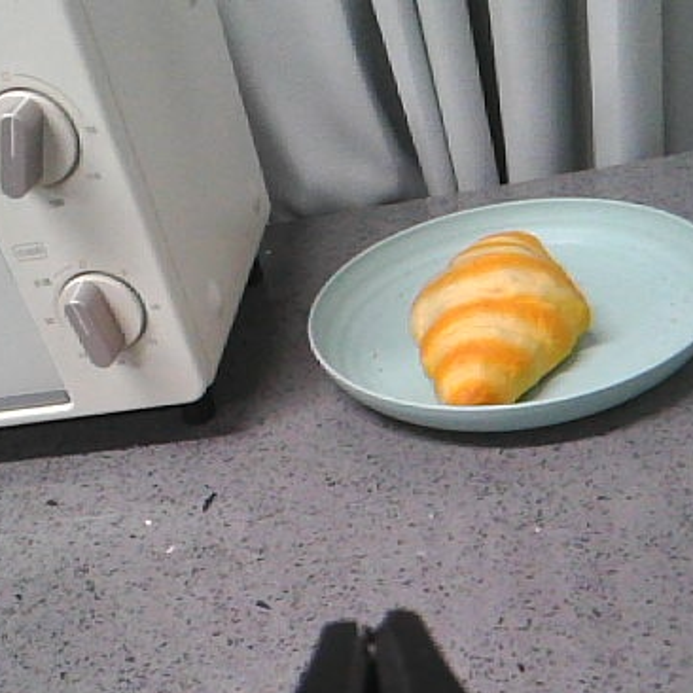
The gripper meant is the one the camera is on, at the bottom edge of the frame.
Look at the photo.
Left of the end effector or right of it, where's the bread?
=> Right.
If the gripper moves 70 cm in the direction it points, is it still short of the plate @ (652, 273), or not? Return a boolean.
=> False
Need to know: does aligning with the plate require a leftward move of the jaws? Return a boolean.
=> False
What is the projected distance from the fingertips to the bread along the approach direction (centimetres)?
=> 29.7 cm.
